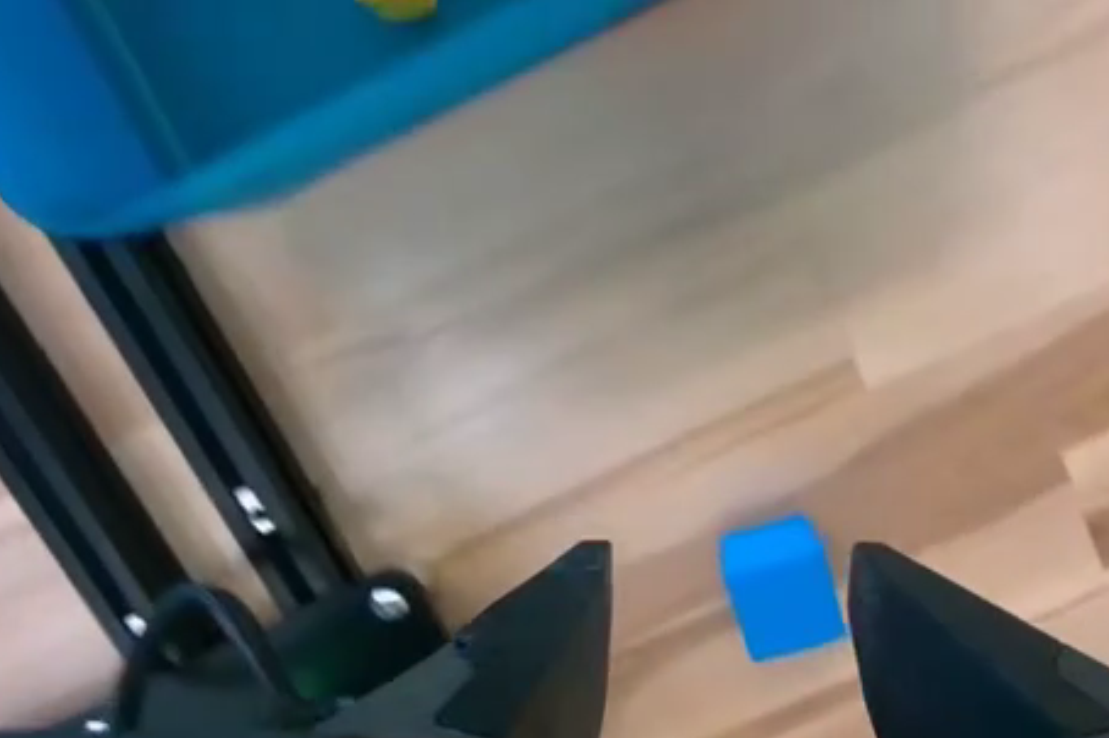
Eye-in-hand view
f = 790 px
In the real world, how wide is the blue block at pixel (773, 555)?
0.029 m.
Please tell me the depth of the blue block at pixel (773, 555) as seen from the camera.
0.231 m.
